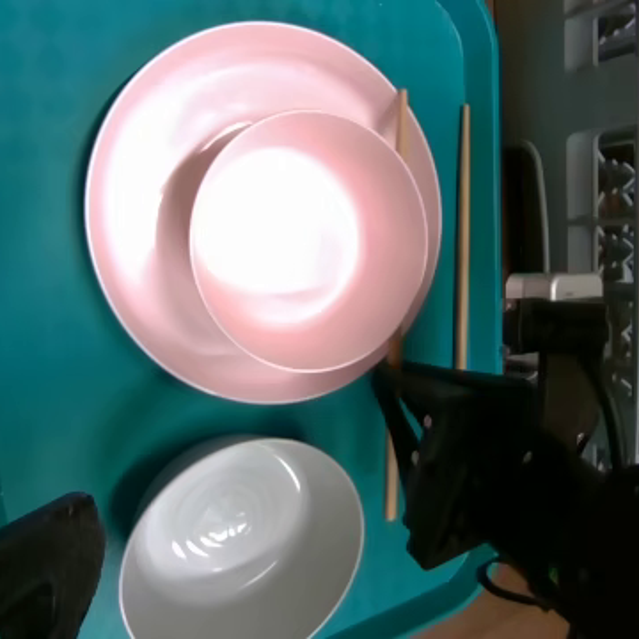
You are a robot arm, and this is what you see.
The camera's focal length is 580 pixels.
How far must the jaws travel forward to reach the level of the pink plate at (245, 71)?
Still 0.233m.
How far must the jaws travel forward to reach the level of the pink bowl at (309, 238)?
Still 0.228m.
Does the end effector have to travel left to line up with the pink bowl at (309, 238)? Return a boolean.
true
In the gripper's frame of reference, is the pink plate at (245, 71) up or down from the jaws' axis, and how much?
Go 0.058m up.
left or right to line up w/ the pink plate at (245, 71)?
Looks like left.
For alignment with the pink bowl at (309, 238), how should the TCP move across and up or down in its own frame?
It's 0.038m left and 0.025m down in the gripper's frame.
